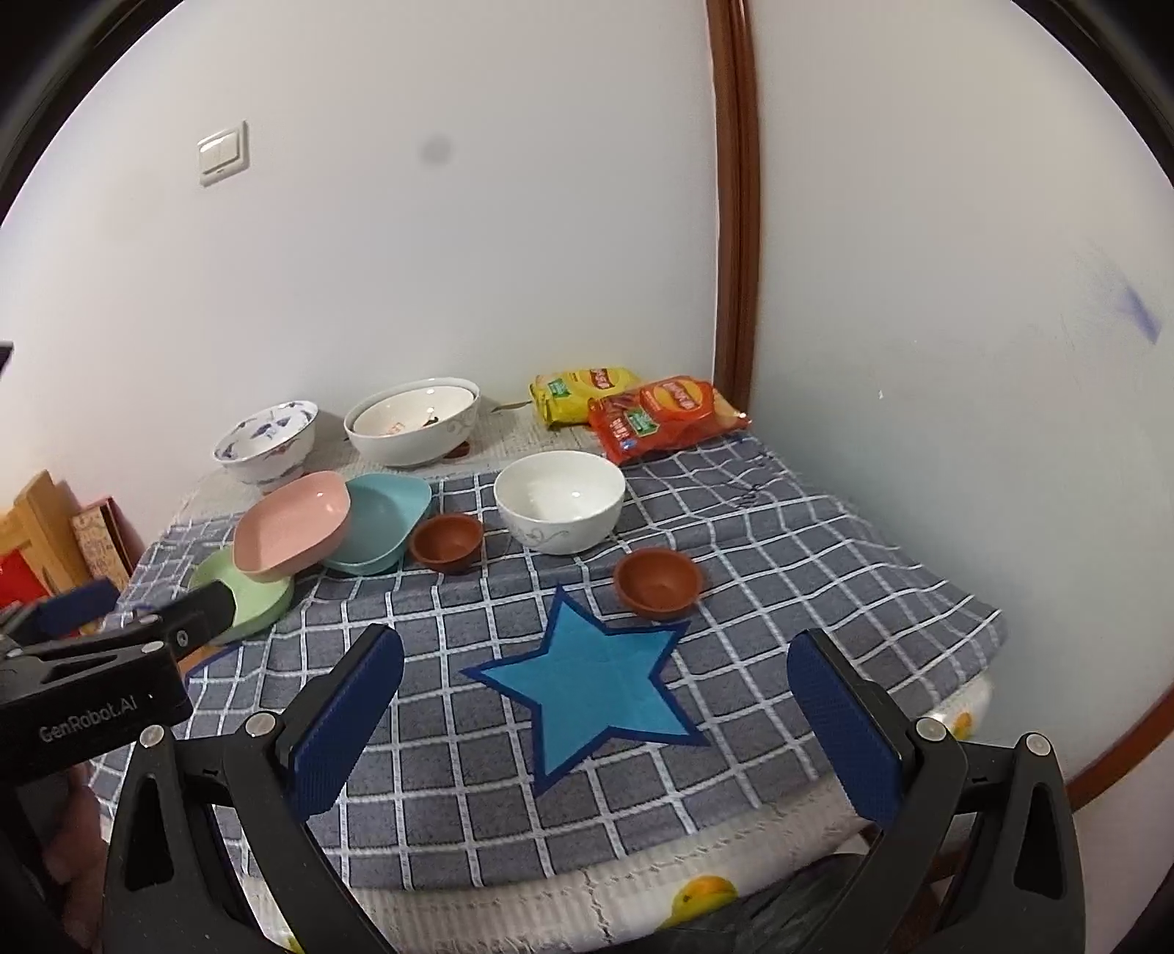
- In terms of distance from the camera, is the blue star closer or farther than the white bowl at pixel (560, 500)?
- closer
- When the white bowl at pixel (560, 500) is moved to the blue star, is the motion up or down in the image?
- down
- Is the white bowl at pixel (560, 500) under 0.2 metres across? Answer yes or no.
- yes
